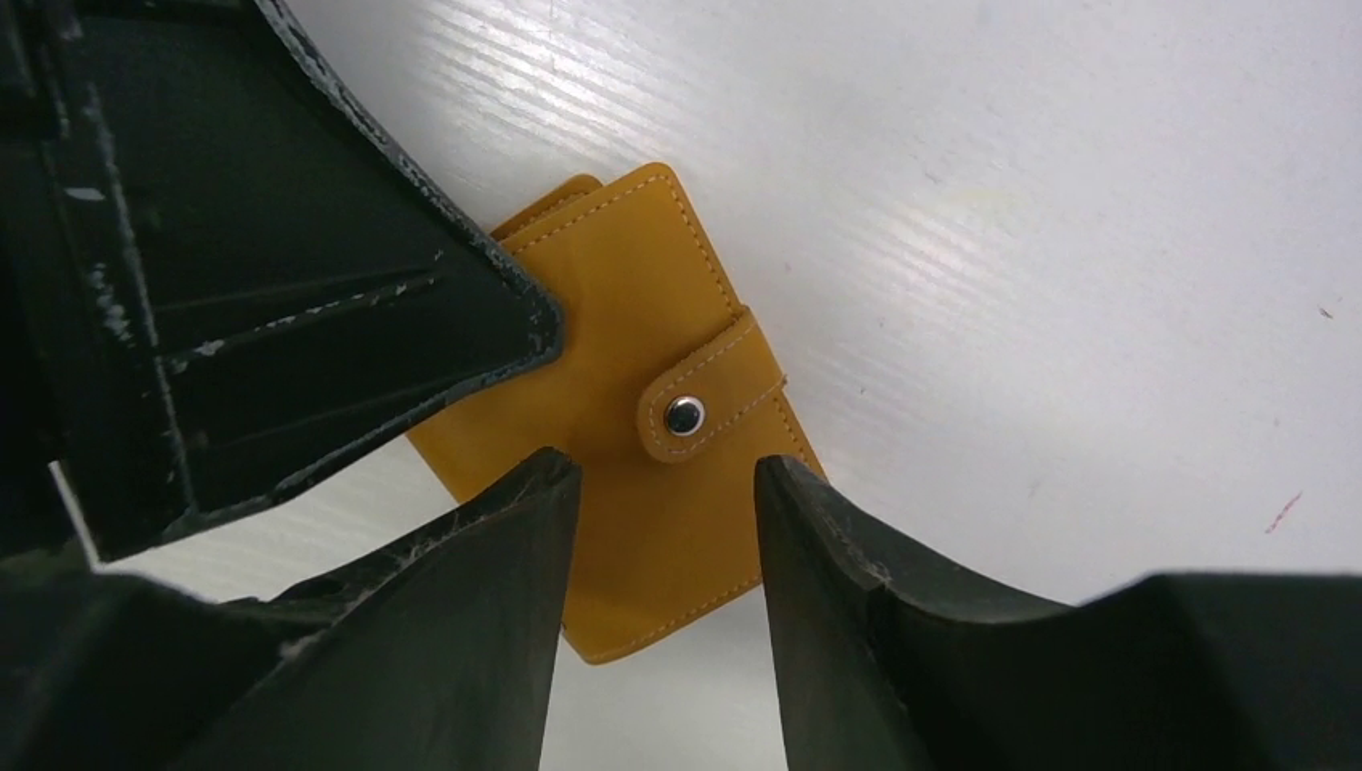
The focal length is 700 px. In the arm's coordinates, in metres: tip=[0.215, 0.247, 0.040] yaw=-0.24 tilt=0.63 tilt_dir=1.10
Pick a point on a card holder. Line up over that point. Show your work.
Card holder: at (659, 402)
Spot straight below the gripper: (656, 449)
Error right in the picture ≈ 0.000 m
Error up in the picture ≈ 0.011 m
Picture right, in the arm's axes = (cos(yaw), sin(yaw)) = (cos(-0.24), sin(-0.24)) = (0.971, -0.238)
Picture up, in the arm's axes = (-sin(yaw), cos(yaw)) = (0.238, 0.971)
Move = error right · picture right + error up · picture up = 0.000 · (0.971, -0.238) + 0.011 · (0.238, 0.971) = (0.003, 0.011) m
Target = tip + move = (0.215, 0.247) + (0.003, 0.011) = (0.218, 0.258) m
Length of the move = √(0.003² + 0.011²) = 0.011 m
Lined up before moving (within 0.02 m)? 0.011 < 0.02, so yes
